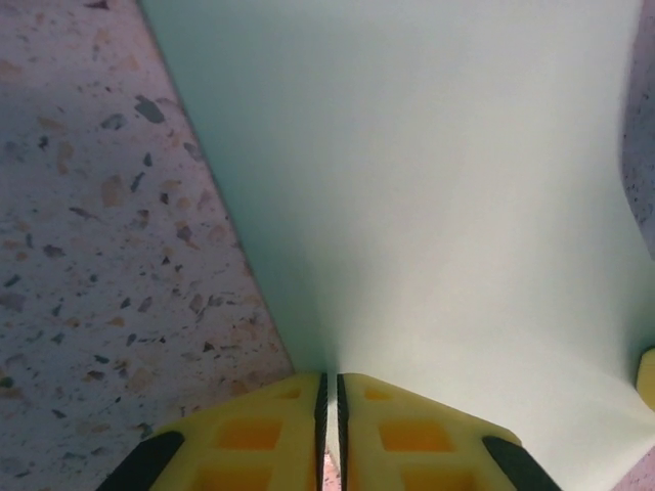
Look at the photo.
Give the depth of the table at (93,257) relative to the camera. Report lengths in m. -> 0.068 m.
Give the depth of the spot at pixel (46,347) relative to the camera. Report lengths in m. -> 0.067 m.
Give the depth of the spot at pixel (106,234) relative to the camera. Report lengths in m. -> 0.068 m.
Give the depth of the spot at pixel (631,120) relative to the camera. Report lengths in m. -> 0.130 m.
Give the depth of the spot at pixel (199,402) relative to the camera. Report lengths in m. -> 0.083 m.
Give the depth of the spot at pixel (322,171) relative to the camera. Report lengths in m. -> 0.083 m.
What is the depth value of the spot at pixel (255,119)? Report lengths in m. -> 0.074 m.
